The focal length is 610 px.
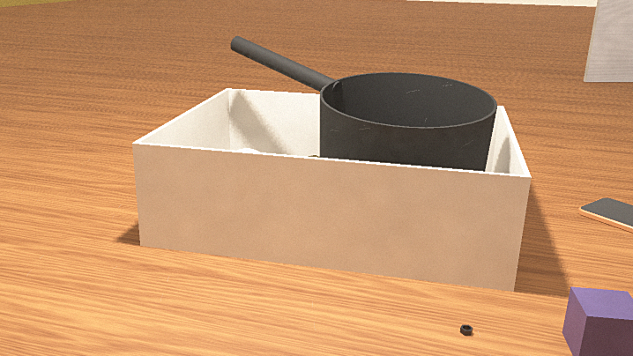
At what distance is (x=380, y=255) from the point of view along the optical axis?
623 millimetres

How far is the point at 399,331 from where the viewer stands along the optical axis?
536mm

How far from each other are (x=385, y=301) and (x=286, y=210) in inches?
5.35

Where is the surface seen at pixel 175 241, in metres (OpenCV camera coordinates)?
(-0.155, 0.069, 0.666)

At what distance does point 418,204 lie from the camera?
0.597 meters

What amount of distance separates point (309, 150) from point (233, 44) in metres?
0.198

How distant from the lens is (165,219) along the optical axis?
2.166ft

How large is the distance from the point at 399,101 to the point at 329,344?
0.388m

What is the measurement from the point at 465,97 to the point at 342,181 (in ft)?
0.792

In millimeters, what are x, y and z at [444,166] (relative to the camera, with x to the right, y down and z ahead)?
(133, -12, 636)

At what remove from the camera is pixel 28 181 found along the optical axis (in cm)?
85.7

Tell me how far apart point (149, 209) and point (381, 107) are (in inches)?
13.00

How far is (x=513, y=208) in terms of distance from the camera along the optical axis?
57.9 cm

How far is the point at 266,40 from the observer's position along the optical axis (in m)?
2.400

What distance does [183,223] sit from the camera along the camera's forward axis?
2.155ft

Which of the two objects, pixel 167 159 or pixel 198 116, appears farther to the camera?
pixel 198 116

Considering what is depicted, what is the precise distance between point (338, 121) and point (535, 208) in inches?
12.93

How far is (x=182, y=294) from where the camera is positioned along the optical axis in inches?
22.93

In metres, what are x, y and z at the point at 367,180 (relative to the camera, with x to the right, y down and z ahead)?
(0.050, 0.002, 0.599)

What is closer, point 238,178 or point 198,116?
point 238,178
